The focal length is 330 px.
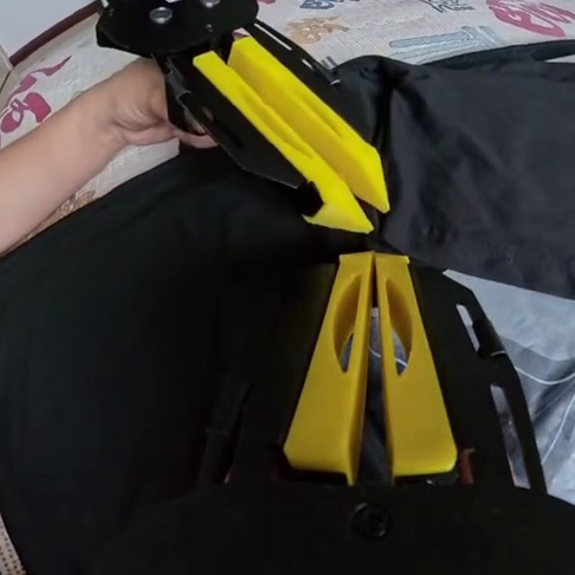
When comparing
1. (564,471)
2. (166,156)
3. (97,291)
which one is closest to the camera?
(564,471)

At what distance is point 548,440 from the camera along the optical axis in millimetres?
190

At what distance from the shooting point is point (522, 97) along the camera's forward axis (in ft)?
0.936

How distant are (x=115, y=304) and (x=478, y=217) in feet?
1.146

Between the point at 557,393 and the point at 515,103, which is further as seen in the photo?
the point at 515,103

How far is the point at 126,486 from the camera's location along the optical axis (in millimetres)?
248

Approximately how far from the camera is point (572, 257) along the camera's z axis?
8.93 inches

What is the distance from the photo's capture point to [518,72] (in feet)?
1.006

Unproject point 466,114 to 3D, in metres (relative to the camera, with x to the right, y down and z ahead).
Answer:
(0.183, -0.188, 0.289)

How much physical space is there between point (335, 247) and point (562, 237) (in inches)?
8.54

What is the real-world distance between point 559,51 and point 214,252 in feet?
2.161

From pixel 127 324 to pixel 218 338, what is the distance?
96 millimetres

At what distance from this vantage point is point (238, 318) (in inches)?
10.93

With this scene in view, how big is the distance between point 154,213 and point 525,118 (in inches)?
16.72

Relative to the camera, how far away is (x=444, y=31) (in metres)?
0.427

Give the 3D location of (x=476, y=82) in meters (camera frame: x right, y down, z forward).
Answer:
(0.207, -0.242, 0.297)

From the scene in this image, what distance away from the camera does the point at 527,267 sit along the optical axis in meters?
0.236

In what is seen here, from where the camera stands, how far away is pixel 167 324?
0.954 ft

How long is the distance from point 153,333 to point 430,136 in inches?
12.68

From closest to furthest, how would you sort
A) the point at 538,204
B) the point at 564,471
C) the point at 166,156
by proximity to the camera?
the point at 564,471
the point at 538,204
the point at 166,156

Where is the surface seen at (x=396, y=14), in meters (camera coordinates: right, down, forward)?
(0.172, -0.508, 0.468)

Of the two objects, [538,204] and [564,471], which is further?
[538,204]

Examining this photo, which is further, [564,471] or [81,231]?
[81,231]
